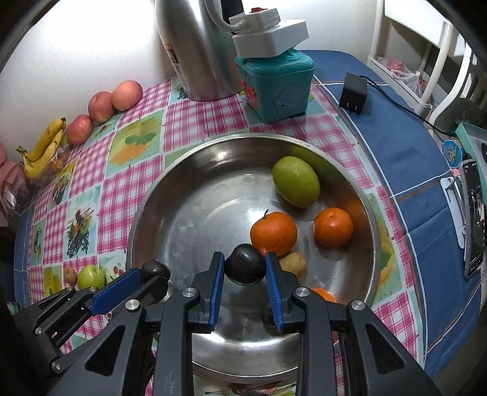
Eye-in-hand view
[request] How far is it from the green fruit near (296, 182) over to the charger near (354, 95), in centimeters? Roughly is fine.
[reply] About 18cm.
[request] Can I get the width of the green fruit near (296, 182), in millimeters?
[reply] 49mm
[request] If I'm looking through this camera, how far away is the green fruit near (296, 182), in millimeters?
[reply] Approximately 153mm.
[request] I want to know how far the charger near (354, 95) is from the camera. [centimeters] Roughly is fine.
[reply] I'd say 19cm.
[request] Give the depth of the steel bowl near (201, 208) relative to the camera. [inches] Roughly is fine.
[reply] Estimated at 8in.
